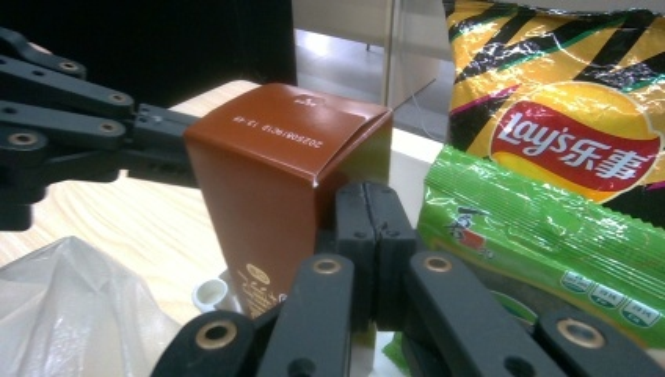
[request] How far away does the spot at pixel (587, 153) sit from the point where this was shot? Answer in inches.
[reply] It's about 5.6 in away.
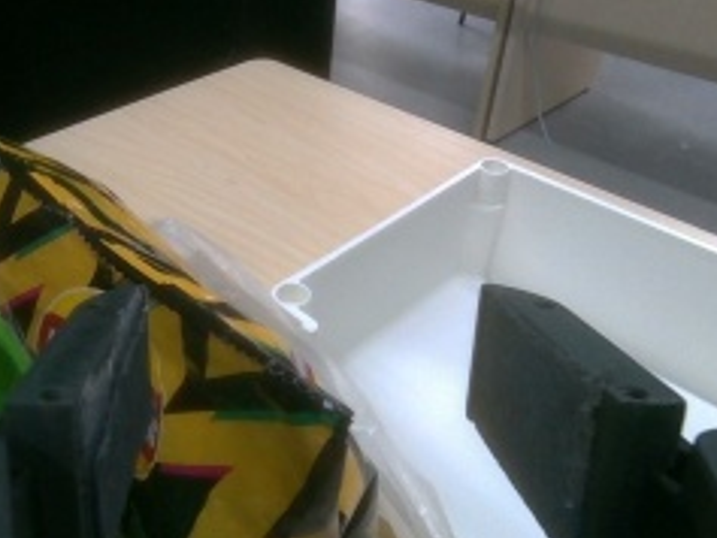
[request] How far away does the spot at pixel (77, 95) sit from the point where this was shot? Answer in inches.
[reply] It's about 51.9 in away.
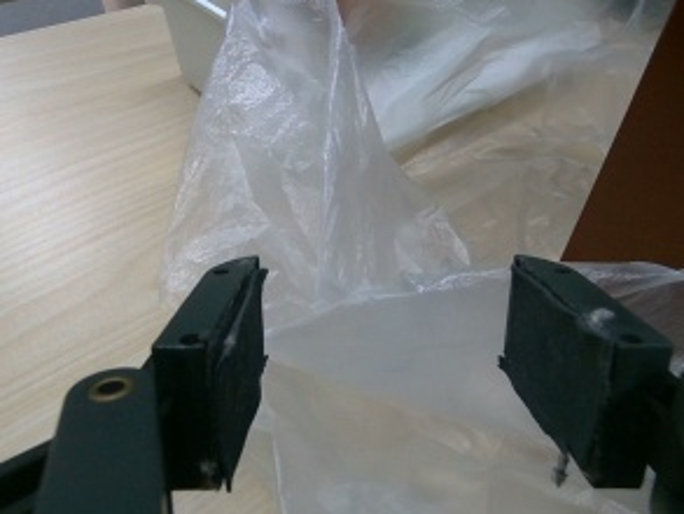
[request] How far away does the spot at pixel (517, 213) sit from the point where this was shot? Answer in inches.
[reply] It's about 11.4 in away.
